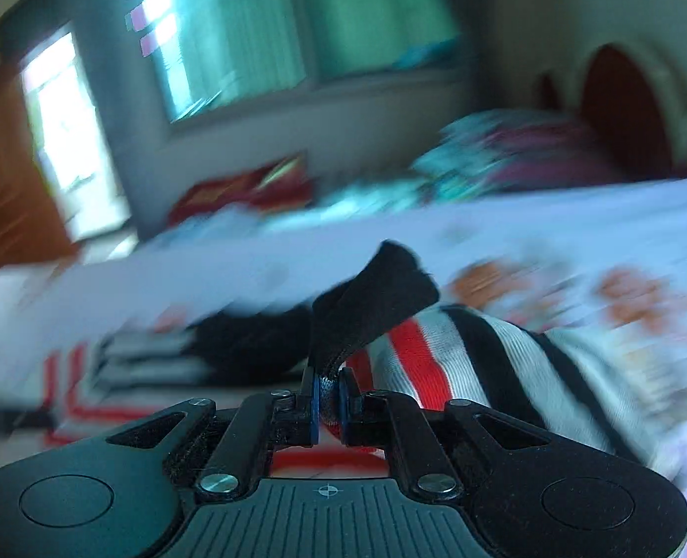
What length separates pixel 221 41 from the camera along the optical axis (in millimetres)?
1675

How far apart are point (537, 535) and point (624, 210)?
54.5cm

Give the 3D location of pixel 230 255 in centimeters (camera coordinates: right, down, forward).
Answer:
(-16.4, -3.5, 52.3)

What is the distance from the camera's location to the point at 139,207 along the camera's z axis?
1.85m

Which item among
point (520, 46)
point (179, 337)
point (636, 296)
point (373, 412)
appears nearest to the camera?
point (373, 412)

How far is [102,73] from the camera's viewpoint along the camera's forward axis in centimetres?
143.4

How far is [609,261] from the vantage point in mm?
342

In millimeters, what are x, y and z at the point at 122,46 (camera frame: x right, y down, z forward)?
(-1212, -1321, 1488)

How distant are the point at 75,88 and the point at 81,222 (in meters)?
1.47

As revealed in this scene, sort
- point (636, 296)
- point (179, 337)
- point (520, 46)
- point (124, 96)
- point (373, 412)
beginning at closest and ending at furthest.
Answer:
point (373, 412) < point (636, 296) < point (179, 337) < point (520, 46) < point (124, 96)

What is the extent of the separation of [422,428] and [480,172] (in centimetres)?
98.0

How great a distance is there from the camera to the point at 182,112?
1.84m

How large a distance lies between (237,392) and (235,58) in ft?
6.62

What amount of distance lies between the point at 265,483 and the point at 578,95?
5.765 feet

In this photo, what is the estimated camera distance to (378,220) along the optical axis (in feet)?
1.74

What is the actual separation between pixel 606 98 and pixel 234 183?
170.3cm

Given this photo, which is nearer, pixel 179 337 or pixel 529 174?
pixel 179 337

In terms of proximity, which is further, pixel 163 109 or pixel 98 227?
pixel 98 227

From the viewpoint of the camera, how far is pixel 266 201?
142.4cm

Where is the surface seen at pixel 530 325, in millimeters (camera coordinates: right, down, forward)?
(167, 41, 298)

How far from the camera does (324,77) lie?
1777 mm

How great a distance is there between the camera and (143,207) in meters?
1.85

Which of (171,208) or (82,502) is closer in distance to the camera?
(82,502)
